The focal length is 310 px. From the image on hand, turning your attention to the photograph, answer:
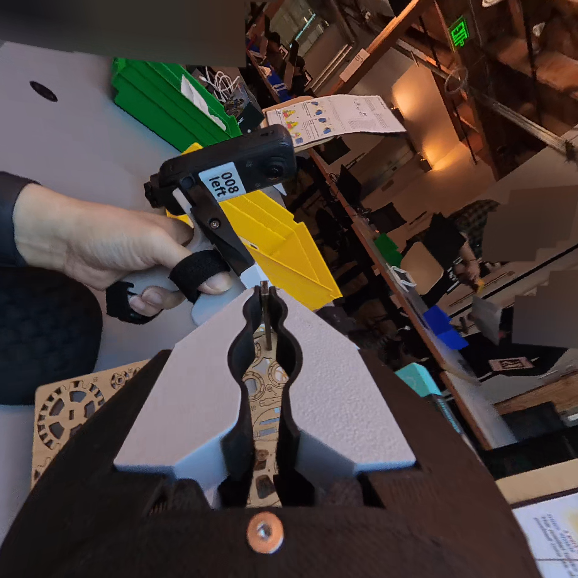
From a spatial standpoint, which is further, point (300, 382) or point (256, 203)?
point (256, 203)

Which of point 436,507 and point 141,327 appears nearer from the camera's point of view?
point 436,507

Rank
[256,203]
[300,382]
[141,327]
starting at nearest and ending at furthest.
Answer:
1. [300,382]
2. [141,327]
3. [256,203]

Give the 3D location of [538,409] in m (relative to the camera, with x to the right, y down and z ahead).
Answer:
(1.525, 0.754, 1.954)

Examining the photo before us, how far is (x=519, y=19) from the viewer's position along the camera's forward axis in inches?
179.74

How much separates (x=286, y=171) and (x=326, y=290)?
29.1cm

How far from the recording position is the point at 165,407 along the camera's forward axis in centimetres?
7.2

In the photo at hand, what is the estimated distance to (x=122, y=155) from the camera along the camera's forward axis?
0.527 metres

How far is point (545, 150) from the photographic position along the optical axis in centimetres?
468.1

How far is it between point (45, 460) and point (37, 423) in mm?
23

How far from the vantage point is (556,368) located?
12.102 feet

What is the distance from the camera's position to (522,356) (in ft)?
8.826

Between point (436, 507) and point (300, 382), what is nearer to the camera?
point (436, 507)

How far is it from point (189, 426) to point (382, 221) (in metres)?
3.411

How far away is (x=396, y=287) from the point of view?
1.936 meters

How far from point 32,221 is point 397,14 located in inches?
235.97

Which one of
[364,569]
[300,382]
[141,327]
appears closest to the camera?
[364,569]

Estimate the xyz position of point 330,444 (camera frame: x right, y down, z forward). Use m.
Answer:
(0.009, 0.034, 0.066)

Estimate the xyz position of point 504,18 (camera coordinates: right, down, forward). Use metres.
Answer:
(2.923, -3.660, 4.824)

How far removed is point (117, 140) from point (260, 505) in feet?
1.990

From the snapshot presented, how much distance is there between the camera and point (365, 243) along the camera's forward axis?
2.200m

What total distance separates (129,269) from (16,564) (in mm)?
196

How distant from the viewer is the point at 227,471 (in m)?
0.071
